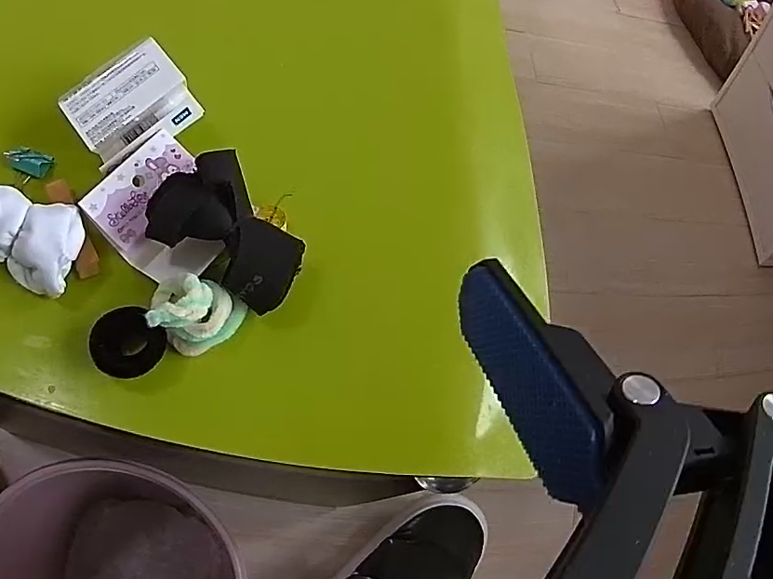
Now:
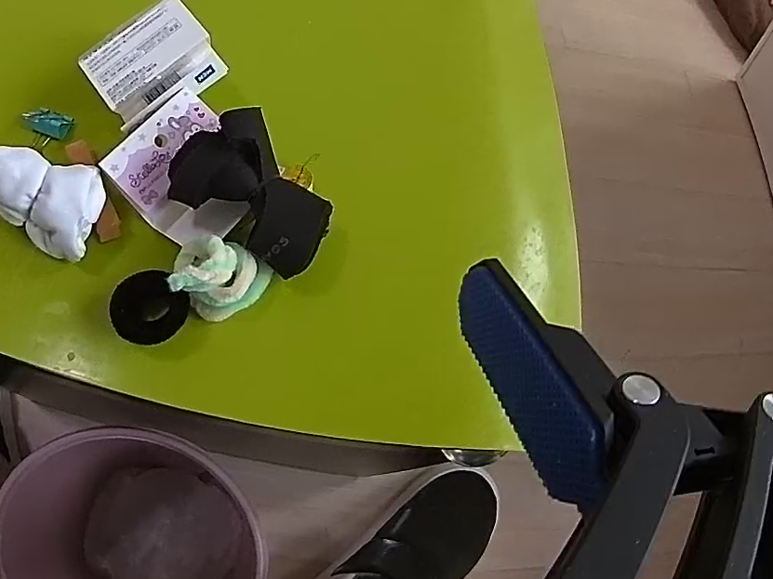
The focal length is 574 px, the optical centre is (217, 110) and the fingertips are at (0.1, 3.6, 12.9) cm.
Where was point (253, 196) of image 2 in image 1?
[227, 236]
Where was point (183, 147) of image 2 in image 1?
[160, 187]
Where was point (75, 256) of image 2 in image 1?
[55, 293]
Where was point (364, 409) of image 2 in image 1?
[341, 438]
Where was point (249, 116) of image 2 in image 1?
[224, 158]
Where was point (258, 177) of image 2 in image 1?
[232, 216]
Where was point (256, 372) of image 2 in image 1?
[233, 403]
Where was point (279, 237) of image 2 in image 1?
[253, 275]
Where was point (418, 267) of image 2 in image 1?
[393, 298]
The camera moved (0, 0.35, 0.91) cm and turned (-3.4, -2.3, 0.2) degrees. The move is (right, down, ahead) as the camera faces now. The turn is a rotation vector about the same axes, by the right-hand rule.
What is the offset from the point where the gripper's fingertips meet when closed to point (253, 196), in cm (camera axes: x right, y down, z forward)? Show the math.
In image 1: (227, 236)
Lens distortion: small
Corrected for the turn = (227, 236) rotated by (3.4, 2.3, -0.2) degrees = (250, 201)
Disparity in y = 201 − 196 = 5 px, too small to triangulate
Depth ≈ 26.0 cm
Right of the camera = (x − centre x) × depth ÷ focal length = (253 − 217) × 26.0 ÷ 574 = 1.6 cm
Down from the camera = (y − centre y) × depth ÷ focal length = (196 − 110) × 26.0 ÷ 574 = 3.9 cm
From the fingertips = (right, down, depth) − fingertips = (1.6, 3.9, 26.0) − (0.1, 3.6, 12.9) = (1.5, 0.3, 13.1) cm
Between the fingers? no
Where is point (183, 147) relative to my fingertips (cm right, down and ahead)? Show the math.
In image 1: (160, 187)
Lens distortion: small
Corrected for the turn = (160, 187) rotated by (3.4, 2.3, -0.2) degrees = (184, 153)
Disparity in y = 153 − 147 = 6 px, too small to triangulate
Depth ≈ 27.3 cm
Right of the camera = (x − centre x) × depth ÷ focal length = (183 − 217) × 27.3 ÷ 574 = -1.6 cm
Down from the camera = (y − centre y) × depth ÷ focal length = (147 − 110) × 27.3 ÷ 574 = 1.8 cm
From the fingertips = (right, down, depth) − fingertips = (-1.6, 1.8, 27.3) − (0.1, 3.6, 12.9) = (-1.7, -1.8, 14.4) cm
Between the fingers? no
